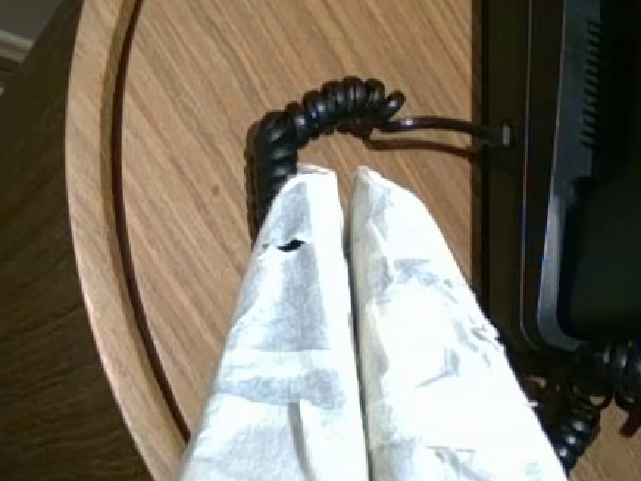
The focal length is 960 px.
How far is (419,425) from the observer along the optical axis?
82 millimetres

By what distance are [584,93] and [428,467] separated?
30.7 centimetres

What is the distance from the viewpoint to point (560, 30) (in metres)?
0.362

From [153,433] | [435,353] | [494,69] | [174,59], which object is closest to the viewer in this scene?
[435,353]

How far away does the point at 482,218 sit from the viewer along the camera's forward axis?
37.9cm

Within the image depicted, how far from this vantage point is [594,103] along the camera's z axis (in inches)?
14.28

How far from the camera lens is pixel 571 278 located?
1.119ft

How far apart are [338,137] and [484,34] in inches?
4.01

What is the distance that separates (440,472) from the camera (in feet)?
0.254

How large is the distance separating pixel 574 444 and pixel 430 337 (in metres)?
0.275

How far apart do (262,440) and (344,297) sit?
0.084ft

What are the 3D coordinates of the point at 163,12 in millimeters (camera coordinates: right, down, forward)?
(-54, -78, 326)

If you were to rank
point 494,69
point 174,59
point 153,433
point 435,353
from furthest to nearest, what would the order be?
1. point 494,69
2. point 174,59
3. point 153,433
4. point 435,353

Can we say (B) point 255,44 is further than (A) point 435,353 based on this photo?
Yes

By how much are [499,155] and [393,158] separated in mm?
41

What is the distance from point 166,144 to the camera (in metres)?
0.312

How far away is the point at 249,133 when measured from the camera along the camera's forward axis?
33.1 centimetres

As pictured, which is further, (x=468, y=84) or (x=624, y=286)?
(x=468, y=84)

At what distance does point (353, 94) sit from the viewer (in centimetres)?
33.7

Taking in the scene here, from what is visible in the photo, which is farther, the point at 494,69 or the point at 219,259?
the point at 494,69

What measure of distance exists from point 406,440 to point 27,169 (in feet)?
0.813

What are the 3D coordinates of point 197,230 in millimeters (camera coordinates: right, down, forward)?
(-40, -3, 309)

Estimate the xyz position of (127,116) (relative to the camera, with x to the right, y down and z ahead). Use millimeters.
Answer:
(-63, -40, 306)
